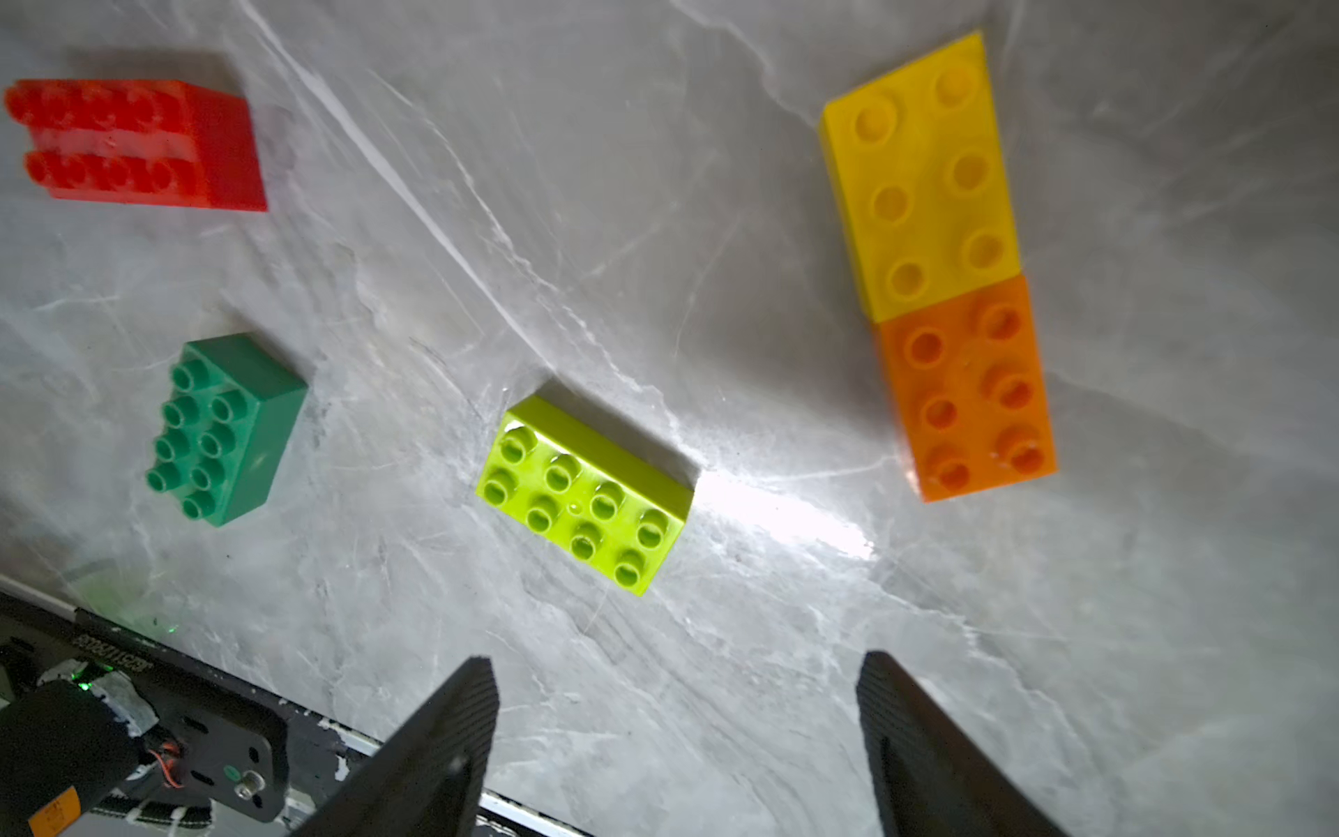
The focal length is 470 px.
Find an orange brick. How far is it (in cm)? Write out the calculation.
Pixel: (959, 356)
Edges: (948, 300), (995, 487)
Span in pixels = √((995 − 948)² + (487 − 300)²) = 193 px
True span ≈ 4.7 cm
Distance from the camera = focal length × true span ÷ span in pixels = 470 × 4.7 ÷ 193 = 11.4 cm
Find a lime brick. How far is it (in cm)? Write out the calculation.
Pixel: (560, 480)
Edges: (496, 439), (670, 547)
Span in pixels = √((670 − 496)² + (547 − 439)²) = 205 px
True span ≈ 6.2 cm
Distance from the camera = focal length × true span ÷ span in pixels = 470 × 6.2 ÷ 205 = 14.2 cm
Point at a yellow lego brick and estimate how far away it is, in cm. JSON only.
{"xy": [909, 132], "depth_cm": 10.2}
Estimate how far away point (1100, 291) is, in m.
0.12
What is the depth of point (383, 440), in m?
0.18
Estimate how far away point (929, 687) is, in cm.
16.5
